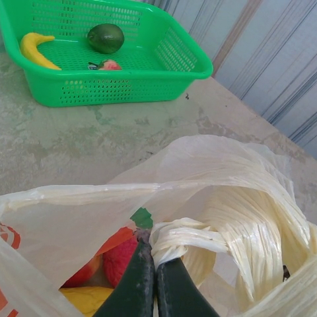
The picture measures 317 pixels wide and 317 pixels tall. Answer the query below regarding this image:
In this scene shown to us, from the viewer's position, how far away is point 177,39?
58.4 centimetres

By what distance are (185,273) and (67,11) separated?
0.587 metres

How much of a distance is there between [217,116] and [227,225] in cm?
53.4

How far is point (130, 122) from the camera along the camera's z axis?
0.477 metres

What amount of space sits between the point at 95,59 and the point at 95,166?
277 mm

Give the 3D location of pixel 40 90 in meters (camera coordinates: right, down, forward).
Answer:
(-0.181, -0.104, 0.386)

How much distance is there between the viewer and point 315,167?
2.040 ft

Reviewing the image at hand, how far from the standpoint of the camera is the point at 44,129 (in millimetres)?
396

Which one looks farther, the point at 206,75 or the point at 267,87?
the point at 267,87

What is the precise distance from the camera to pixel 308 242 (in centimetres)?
9.0

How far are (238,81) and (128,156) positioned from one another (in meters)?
0.464

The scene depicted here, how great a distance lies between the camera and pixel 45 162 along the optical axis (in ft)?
1.191

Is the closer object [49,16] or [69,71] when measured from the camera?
[69,71]

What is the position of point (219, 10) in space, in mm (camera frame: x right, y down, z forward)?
(161, -389, 675)

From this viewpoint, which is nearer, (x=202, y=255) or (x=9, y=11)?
(x=202, y=255)

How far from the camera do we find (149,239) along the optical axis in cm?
8.0

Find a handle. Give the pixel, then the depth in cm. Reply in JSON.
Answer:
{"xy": [193, 234], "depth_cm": 8.1}

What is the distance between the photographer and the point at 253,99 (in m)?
0.728
